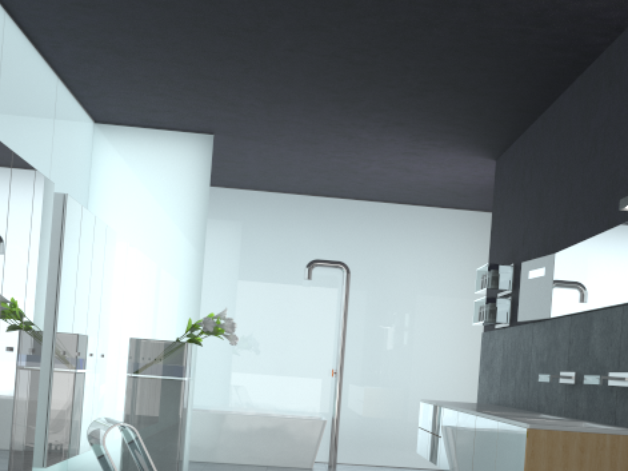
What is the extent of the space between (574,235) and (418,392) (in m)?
8.03

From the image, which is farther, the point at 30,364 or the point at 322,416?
the point at 322,416

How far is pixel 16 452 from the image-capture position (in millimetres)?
8579

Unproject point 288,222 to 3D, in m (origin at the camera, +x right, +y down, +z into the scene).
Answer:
(-0.35, -0.18, 17.01)

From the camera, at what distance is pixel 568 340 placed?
28.9 ft

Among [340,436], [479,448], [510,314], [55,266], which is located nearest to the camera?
[479,448]

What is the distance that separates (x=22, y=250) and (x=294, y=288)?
868 cm

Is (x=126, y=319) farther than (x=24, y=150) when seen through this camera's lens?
Yes

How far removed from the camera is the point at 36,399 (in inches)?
360

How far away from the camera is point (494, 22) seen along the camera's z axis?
8279 mm

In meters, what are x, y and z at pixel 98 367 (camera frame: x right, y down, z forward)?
(-2.12, 1.31, 11.91)

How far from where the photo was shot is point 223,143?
13777 mm

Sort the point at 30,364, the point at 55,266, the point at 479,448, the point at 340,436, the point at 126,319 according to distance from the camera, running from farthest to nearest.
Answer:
the point at 340,436 → the point at 126,319 → the point at 55,266 → the point at 30,364 → the point at 479,448

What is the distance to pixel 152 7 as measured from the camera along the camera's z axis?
8.81m

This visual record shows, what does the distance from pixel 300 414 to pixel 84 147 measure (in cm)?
565

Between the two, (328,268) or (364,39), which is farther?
(328,268)

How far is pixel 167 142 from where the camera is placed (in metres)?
13.2

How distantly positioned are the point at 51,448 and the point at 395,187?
23.5ft

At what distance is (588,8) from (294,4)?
202cm

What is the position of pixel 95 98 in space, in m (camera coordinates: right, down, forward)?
(-2.10, -1.31, 12.04)

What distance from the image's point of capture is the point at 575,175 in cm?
923

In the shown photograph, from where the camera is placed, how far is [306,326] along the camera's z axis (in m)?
16.9

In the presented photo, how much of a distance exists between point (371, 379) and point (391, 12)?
9182mm
